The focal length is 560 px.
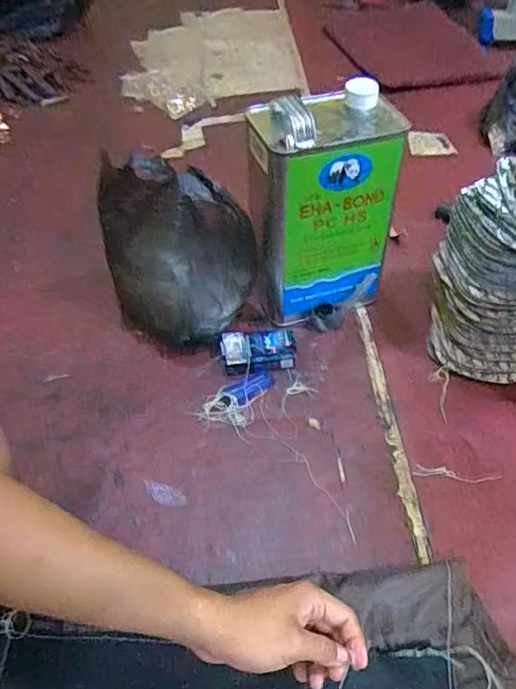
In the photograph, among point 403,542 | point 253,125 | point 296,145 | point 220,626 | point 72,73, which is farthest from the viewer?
point 72,73

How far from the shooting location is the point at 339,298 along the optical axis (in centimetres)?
82.4

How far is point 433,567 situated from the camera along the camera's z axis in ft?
1.68

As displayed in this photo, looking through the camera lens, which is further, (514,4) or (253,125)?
(514,4)

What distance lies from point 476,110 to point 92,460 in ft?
3.85

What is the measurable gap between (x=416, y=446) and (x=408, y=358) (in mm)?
154

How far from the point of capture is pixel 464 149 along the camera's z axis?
1.20m

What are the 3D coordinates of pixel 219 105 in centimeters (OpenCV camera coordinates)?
(-7.5, -48.4, 133.1)

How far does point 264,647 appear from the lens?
1.195ft

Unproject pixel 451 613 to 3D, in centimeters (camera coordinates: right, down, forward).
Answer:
(18.0, 24.9, 47.4)

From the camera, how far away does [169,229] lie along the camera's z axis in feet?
2.44

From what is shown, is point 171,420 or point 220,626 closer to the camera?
point 220,626

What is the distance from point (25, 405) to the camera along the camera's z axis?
74.3cm

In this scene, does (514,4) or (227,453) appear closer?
(227,453)

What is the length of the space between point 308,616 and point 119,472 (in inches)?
13.21

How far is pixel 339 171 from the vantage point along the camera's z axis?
0.69m

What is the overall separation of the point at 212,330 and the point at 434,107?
909 millimetres

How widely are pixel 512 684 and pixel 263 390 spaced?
437 millimetres

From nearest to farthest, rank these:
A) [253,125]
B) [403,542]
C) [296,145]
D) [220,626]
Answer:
[220,626] → [403,542] → [296,145] → [253,125]

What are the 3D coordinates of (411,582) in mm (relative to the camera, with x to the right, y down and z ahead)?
(149, 230, 504)

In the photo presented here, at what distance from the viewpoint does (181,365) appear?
2.549 feet

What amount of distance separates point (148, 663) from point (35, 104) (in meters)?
1.35

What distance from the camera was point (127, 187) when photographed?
0.74 meters
